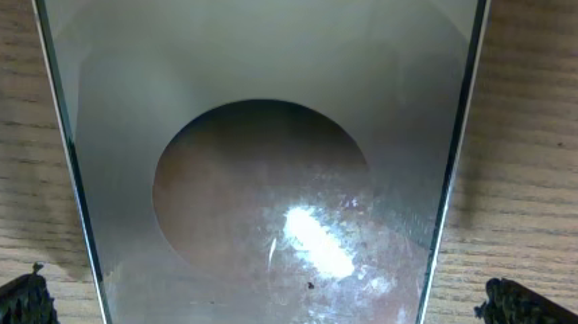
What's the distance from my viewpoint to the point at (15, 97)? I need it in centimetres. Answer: About 8.8 centimeters.
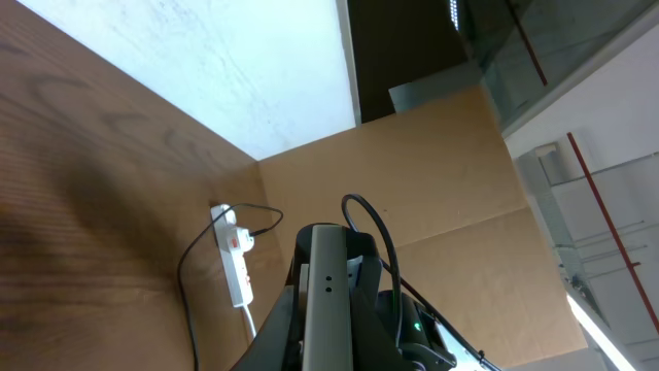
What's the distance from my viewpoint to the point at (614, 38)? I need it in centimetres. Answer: About 120.7 centimeters.
